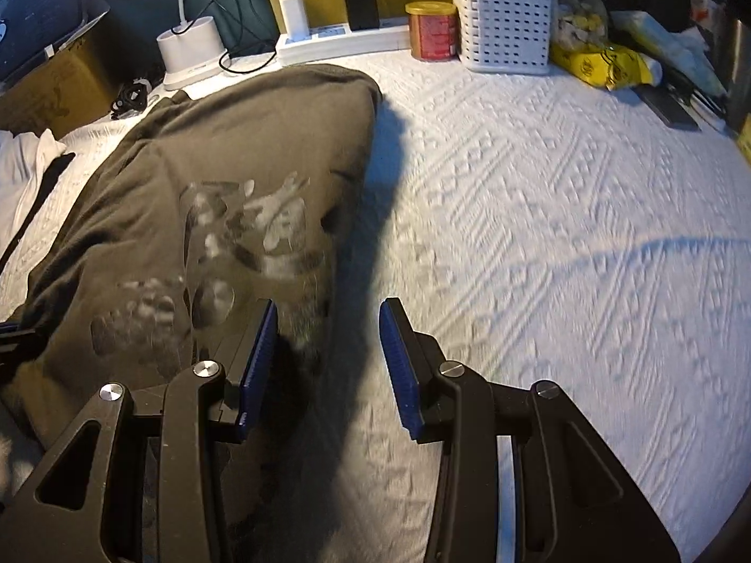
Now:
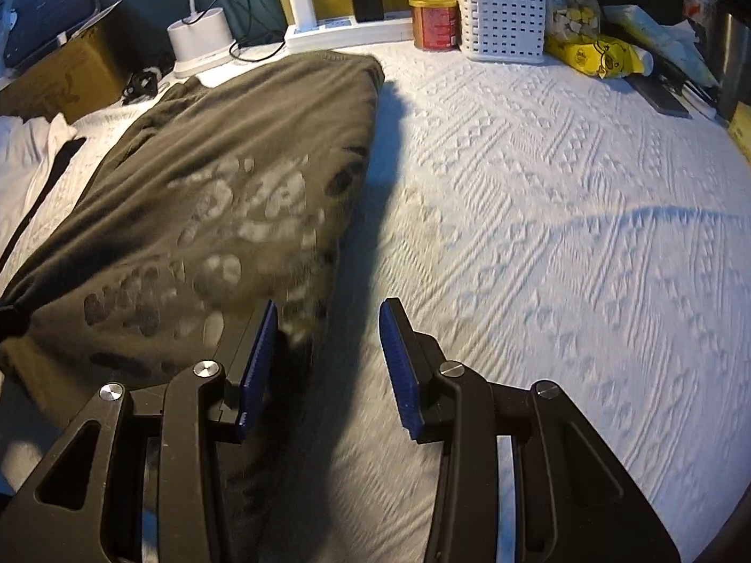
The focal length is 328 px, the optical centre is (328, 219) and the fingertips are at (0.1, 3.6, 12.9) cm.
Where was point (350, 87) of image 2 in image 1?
[345, 103]
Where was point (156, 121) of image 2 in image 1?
[149, 132]
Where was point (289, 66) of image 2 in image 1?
[282, 79]
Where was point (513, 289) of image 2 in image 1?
[509, 339]
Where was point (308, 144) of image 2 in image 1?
[305, 163]
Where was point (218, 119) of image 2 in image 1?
[210, 134]
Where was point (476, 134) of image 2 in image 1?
[476, 157]
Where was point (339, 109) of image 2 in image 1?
[334, 126]
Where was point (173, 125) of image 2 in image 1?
[165, 137]
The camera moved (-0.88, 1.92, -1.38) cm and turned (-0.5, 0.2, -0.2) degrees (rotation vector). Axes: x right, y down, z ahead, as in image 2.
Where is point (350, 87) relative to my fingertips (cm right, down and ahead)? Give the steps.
Same point in image 1: (345, 103)
Lens distortion: too large to triangulate
Estimated depth ≈ 22.7 cm
Right of the camera ≈ 1.7 cm
Down from the camera ≈ -9.7 cm
Offset = (right, down, depth) − fingertips = (1.7, -9.7, 22.7) − (0.1, 3.6, 12.9) = (1.6, -13.3, 9.8) cm
If I closed now, would that point be between the fingertips? no
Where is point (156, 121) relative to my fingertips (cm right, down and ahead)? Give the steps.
Same point in image 1: (149, 132)
Lens distortion: too large to triangulate
Estimated depth ≈ 27.7 cm
Right of the camera ≈ -16.7 cm
Down from the camera ≈ -9.5 cm
Offset = (right, down, depth) − fingertips = (-16.7, -9.5, 27.7) − (0.1, 3.6, 12.9) = (-16.8, -13.1, 14.8) cm
If I closed now, would that point be between the fingertips? no
